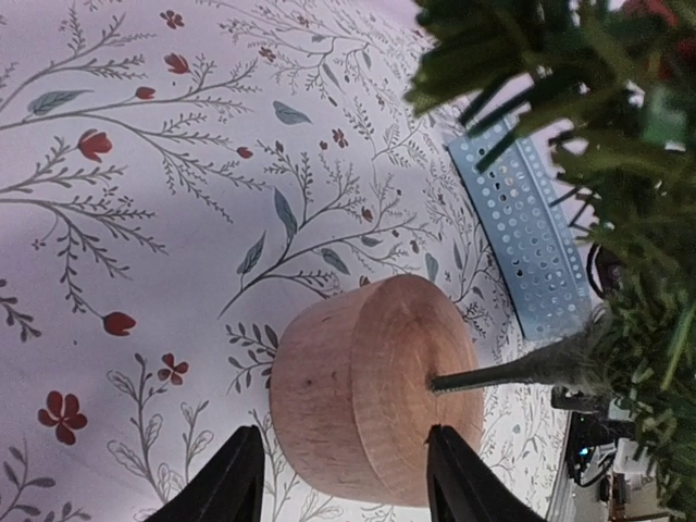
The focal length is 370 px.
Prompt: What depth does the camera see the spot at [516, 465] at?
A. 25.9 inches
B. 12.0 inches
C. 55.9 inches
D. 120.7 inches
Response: B

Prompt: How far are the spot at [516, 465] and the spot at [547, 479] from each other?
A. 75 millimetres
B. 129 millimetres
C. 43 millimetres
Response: B

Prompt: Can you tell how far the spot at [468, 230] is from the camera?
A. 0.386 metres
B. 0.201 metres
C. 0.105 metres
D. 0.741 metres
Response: A

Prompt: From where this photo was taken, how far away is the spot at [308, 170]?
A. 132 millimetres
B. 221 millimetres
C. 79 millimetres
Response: B

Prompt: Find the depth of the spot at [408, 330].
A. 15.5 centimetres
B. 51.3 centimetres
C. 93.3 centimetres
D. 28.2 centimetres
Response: A

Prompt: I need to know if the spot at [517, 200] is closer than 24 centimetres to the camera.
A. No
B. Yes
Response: A

